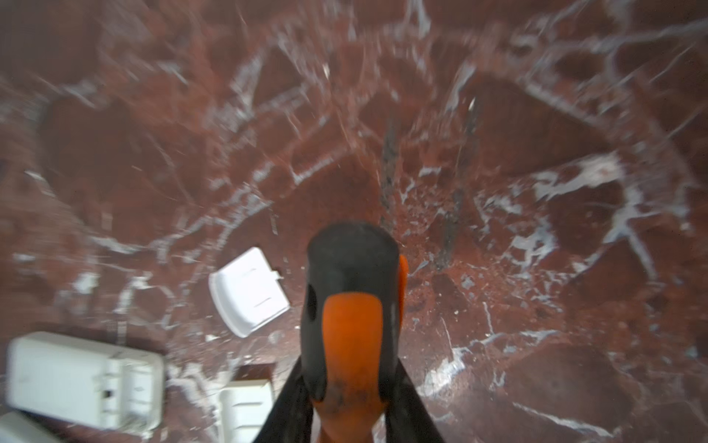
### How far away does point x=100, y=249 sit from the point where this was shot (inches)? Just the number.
8.1

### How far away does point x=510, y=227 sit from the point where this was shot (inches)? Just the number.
6.4

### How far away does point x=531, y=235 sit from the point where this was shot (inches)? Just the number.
6.3

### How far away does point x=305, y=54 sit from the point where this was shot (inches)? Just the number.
7.1

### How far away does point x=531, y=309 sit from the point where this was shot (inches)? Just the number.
6.3

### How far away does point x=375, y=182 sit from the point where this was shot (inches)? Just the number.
6.9

